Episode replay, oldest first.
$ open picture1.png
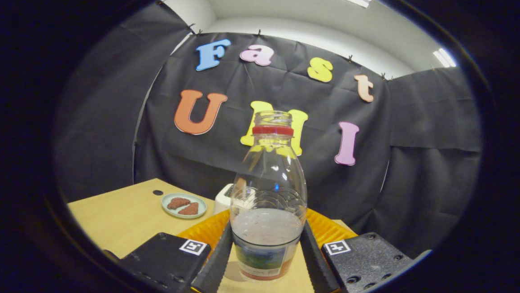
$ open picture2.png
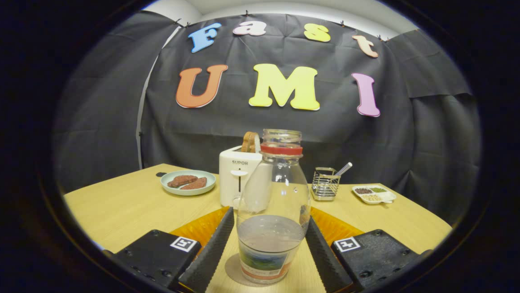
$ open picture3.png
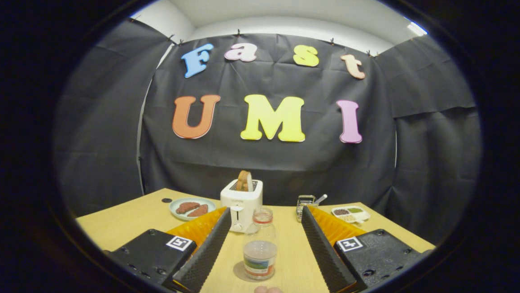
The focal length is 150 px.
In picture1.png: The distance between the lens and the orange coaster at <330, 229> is 9 cm.
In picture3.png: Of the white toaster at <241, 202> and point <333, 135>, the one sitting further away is point <333, 135>.
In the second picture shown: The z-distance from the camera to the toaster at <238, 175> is 32 cm.
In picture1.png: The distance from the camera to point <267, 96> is 83 cm.
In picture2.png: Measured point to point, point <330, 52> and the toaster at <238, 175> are 90 cm apart.
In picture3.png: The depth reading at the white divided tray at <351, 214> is 48 cm.
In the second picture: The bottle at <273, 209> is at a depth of 10 cm.
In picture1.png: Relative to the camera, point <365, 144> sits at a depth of 80 cm.
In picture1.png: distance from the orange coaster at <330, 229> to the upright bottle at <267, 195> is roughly 6 cm
